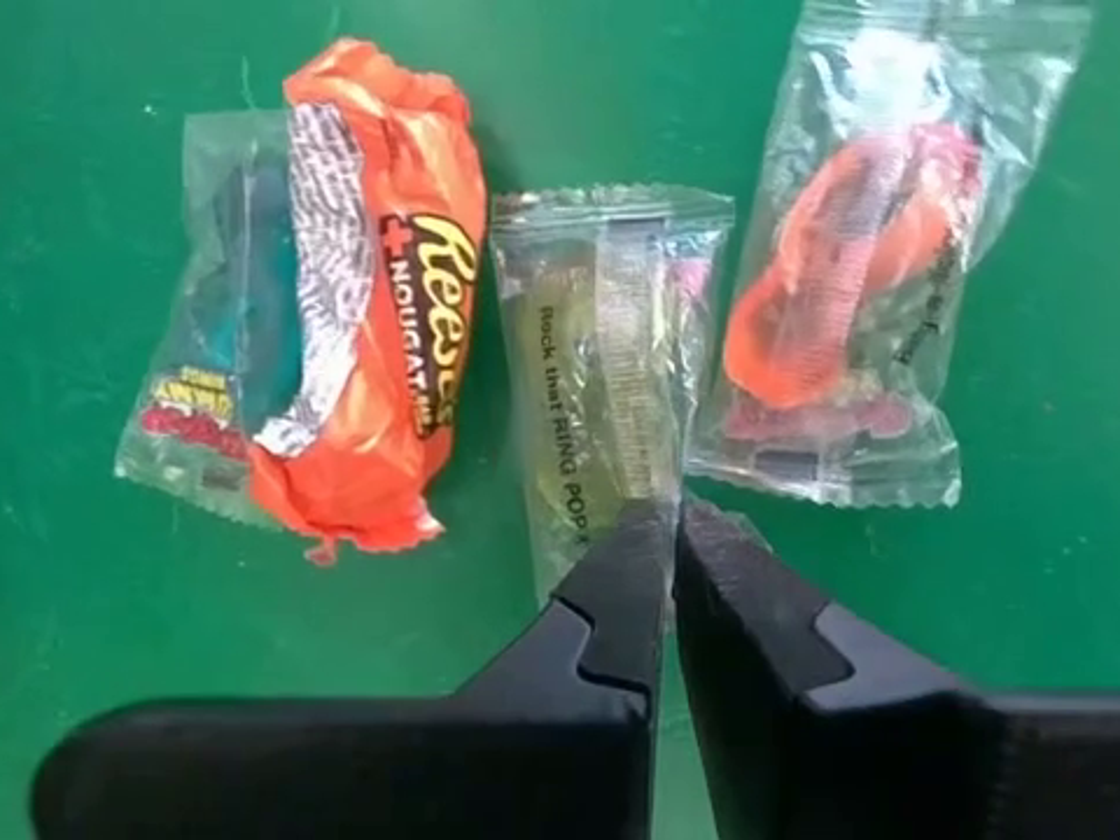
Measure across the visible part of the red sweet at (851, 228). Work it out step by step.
Real size: about 3.3 cm
Opposite edges: (755, 202), (978, 262)
Size in pixels = sqrt((978 - 755)^2 + (262 - 202)^2) = 231 px
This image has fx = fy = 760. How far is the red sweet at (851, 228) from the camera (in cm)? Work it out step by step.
Distance from the camera = focal length * real size / size in pixels = 760 * 3.3 / 231 = 10.9 cm
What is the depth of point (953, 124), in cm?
10.8
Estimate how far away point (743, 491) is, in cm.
11.6
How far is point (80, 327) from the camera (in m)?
0.149
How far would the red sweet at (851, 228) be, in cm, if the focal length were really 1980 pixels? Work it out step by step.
Distance from the camera = focal length * real size / size in pixels = 1980 * 3.3 / 231 = 28.3 cm
